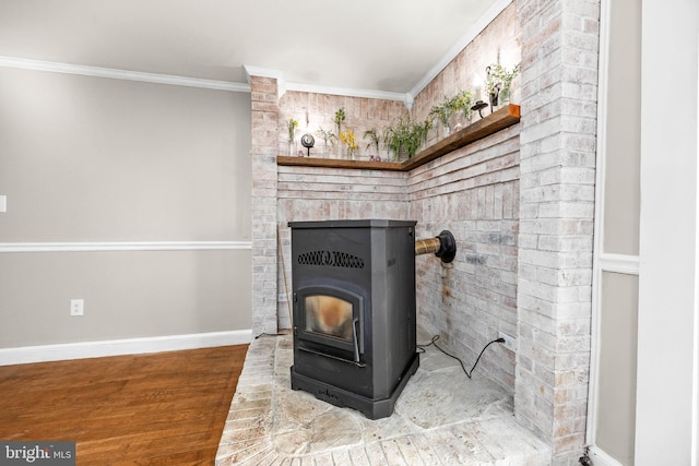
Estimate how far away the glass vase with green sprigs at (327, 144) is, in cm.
312.2
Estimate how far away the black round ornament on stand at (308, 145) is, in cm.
298.0
